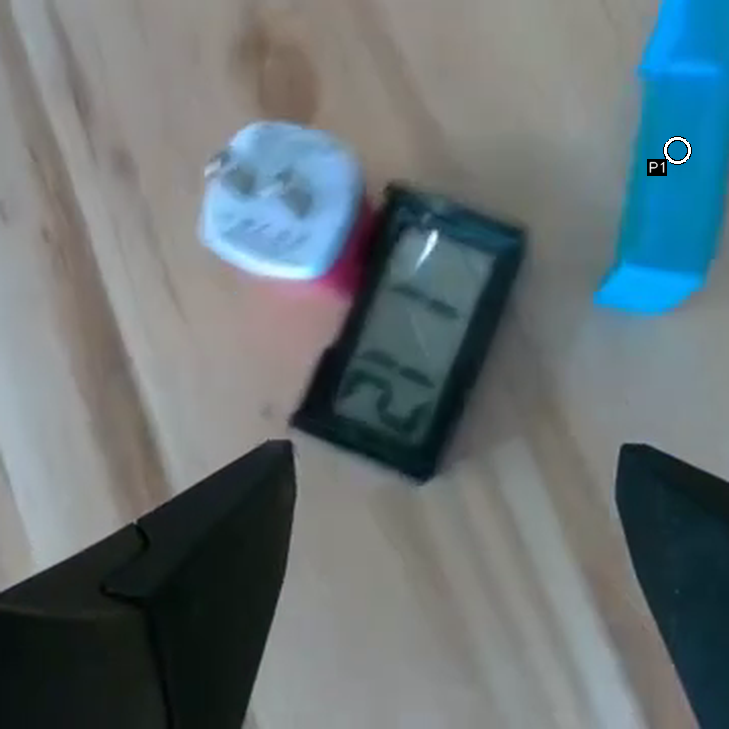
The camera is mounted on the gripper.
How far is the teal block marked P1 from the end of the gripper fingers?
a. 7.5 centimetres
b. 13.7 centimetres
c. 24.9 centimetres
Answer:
a. 7.5 centimetres
